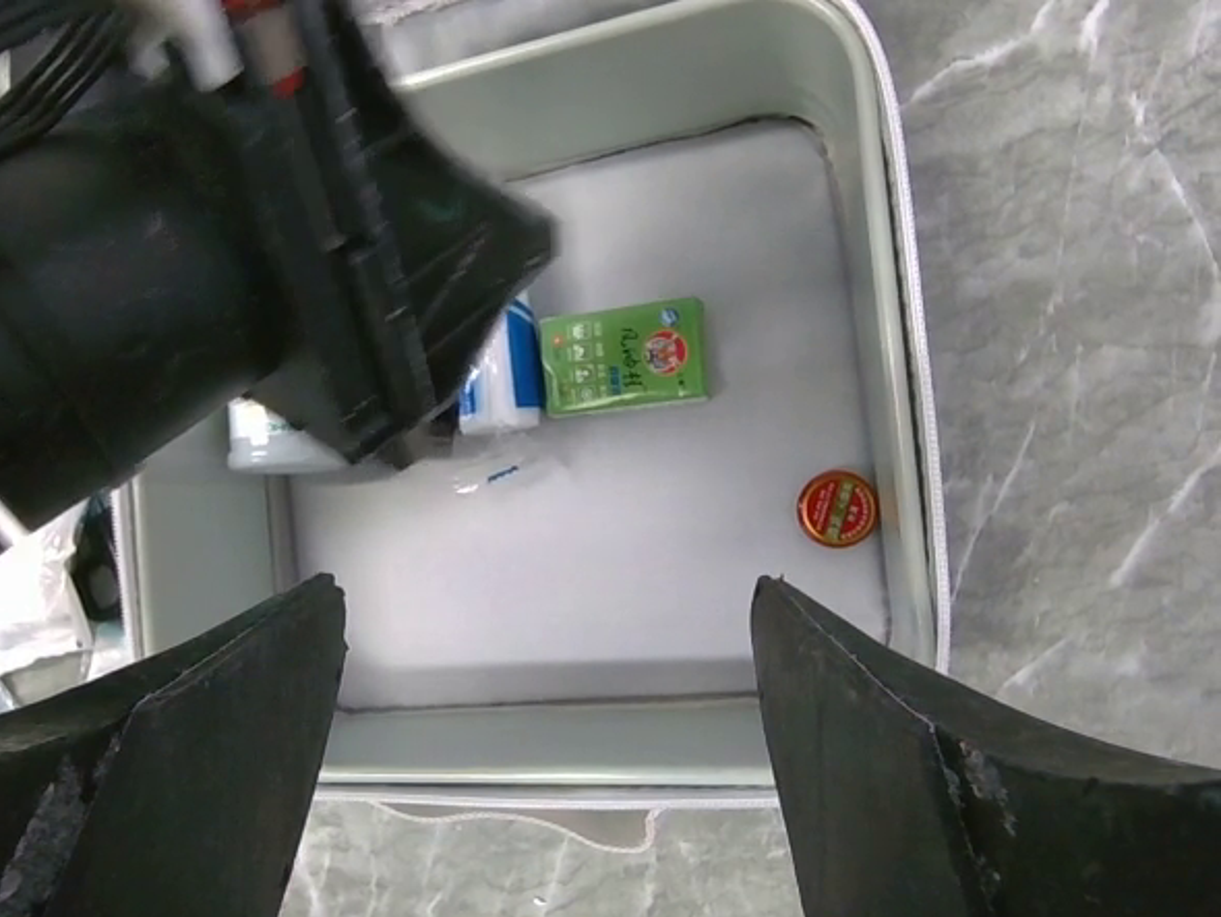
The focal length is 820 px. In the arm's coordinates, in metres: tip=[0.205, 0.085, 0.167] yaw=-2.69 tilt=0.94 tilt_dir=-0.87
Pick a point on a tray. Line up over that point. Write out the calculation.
Tray: at (547, 630)
Spot straight below the gripper: (698, 554)
Gap right in the picture ≈ -0.058 m
Gap up in the picture ≈ -0.030 m
Picture right, in the arm's axes = (cos(yaw), sin(yaw)) = (cos(-2.69), sin(-2.69)) = (-0.900, -0.436)
Picture up, in the arm's axes = (-sin(yaw), cos(yaw)) = (0.436, -0.900)
Move = gap right × picture right + gap up × picture up = -0.058 × (-0.900, -0.436) + (-0.030) × (0.436, -0.900) = (0.039, 0.052) m
New position = tip + move = (0.205, 0.085) + (0.039, 0.052) = (0.244, 0.137) m
Distance to move = √(0.039² + 0.052²) = 0.065 m
Already lined up (within 0.02 m)? 0.065 ≥ 0.02, so no
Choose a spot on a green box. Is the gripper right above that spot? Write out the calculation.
Green box: at (630, 357)
Spot straight below the gripper: (698, 554)
Gap right in the picture ≈ -0.020 m
Gap up in the picture ≈ 0.069 m
Picture right, in the arm's axes = (cos(yaw), sin(yaw)) = (cos(-2.69), sin(-2.69)) = (-0.900, -0.436)
Picture up, in the arm's axes = (-sin(yaw), cos(yaw)) = (0.436, -0.900)
Move = gap right × picture right + gap up × picture up = -0.020 × (-0.900, -0.436) + 0.069 × (0.436, -0.900) = (0.048, -0.053) m
New position = tip + move = (0.205, 0.085) + (0.048, -0.053) = (0.253, 0.032) m
Distance to move = √(0.048² + (-0.053)²) = 0.072 m
Lined up (within 0.02 m)? 0.072 ≥ 0.02, so no
